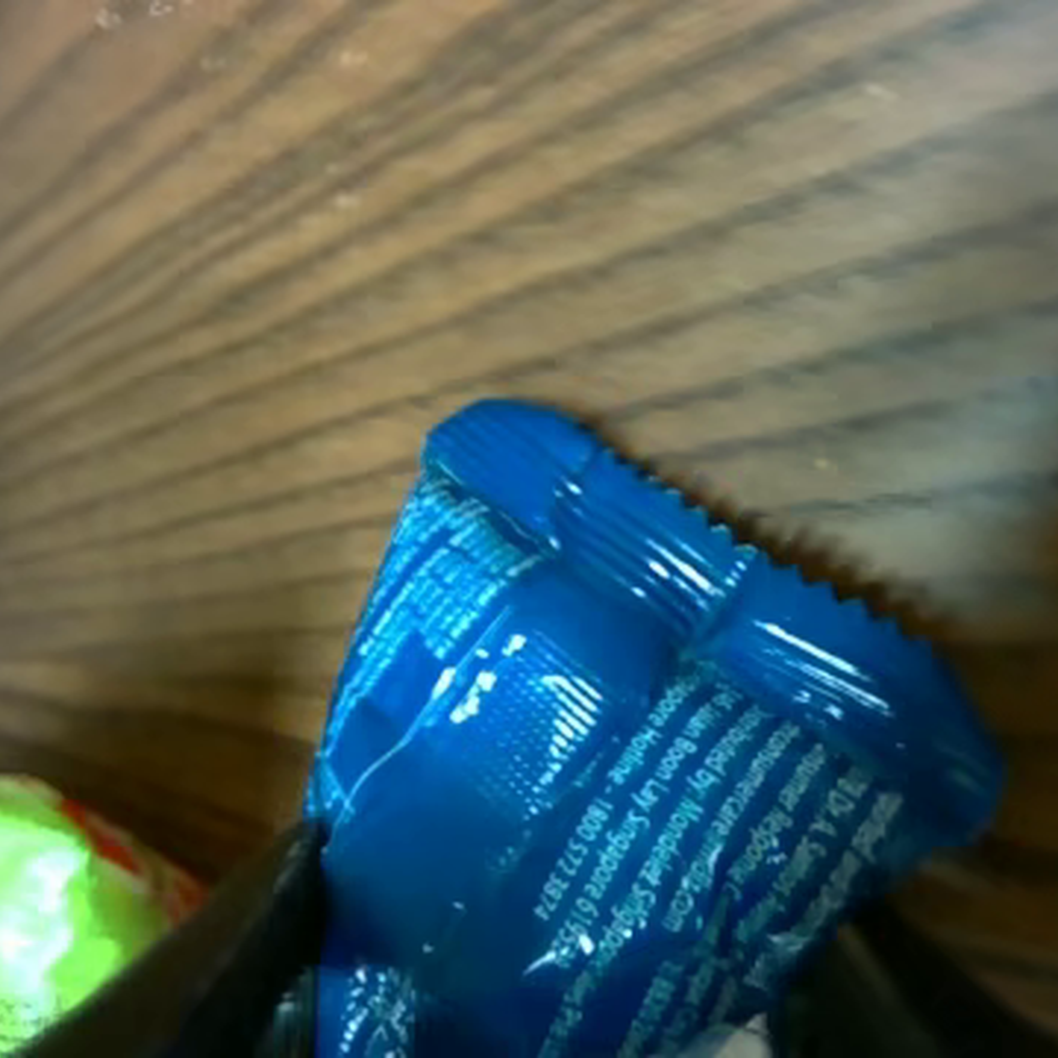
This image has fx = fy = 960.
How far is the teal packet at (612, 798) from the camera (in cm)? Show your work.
Real size ≈ 4.9 cm
Edges: (335, 693), (868, 895)
Size in the image = sqrt((868 - 335)^2 + (895 - 693)^2) = 570 px
Depth = focal length * real size / size in the image = 960 * 4.9 / 570 = 8.3 cm
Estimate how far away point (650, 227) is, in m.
0.10
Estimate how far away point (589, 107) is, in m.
0.10
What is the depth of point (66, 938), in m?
0.10
